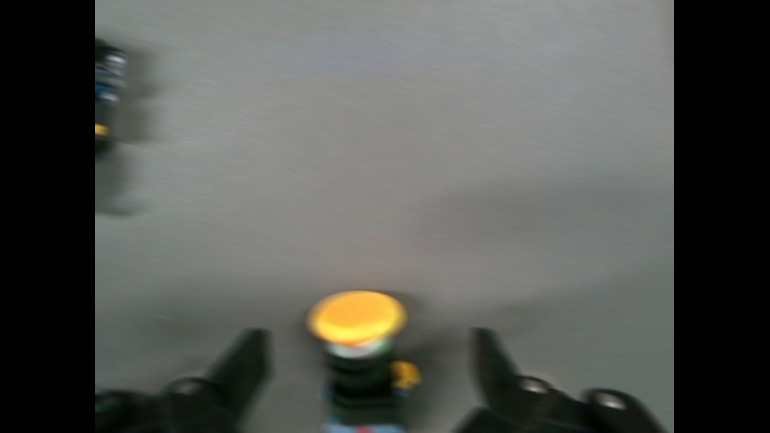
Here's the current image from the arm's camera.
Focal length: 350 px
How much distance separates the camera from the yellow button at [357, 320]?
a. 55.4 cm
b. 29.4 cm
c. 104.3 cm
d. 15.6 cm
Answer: d. 15.6 cm
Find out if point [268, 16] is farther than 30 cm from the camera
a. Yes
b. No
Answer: b. No
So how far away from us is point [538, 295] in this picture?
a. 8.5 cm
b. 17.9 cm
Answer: b. 17.9 cm
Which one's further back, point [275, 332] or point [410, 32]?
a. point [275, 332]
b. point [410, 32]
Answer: a. point [275, 332]
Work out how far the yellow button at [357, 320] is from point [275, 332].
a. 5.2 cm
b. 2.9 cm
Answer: a. 5.2 cm
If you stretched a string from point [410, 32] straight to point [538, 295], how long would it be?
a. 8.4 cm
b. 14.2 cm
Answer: b. 14.2 cm
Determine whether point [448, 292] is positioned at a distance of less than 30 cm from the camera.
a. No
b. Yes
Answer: b. Yes
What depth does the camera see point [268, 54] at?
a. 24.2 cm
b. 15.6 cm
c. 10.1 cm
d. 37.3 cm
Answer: b. 15.6 cm
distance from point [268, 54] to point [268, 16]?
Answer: 1.6 cm.
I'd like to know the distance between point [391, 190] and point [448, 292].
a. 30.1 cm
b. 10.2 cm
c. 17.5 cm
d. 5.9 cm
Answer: d. 5.9 cm
